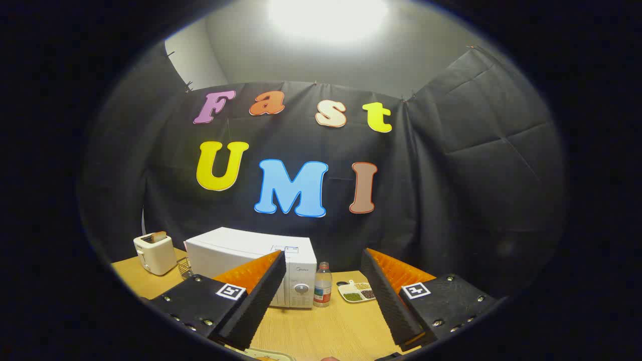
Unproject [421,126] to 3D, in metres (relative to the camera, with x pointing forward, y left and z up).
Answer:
(0.772, -0.555, 0.404)

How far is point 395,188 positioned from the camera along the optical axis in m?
0.82

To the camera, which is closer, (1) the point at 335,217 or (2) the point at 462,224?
(2) the point at 462,224

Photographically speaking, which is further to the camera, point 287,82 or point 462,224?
point 287,82

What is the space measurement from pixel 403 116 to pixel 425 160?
390 mm

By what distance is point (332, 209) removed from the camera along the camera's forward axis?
2.611ft

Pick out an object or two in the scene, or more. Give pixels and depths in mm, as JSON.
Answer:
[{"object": "bottle", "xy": [322, 286], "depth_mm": 410}, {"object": "microwave", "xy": [303, 273], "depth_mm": 377}]

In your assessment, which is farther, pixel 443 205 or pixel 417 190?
pixel 417 190

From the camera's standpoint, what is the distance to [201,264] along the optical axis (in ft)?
1.06

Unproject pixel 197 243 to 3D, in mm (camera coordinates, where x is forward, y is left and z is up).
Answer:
(336, 368, -187)

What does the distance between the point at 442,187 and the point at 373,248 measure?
507 mm

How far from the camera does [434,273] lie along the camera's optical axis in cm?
54.8

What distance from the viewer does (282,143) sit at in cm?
80.7

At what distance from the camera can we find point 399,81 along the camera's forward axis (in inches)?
52.00

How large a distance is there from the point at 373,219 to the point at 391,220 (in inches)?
4.05

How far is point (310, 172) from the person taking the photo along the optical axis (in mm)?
800

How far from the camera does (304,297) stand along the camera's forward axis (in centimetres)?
36.8

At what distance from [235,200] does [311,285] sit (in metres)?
0.59
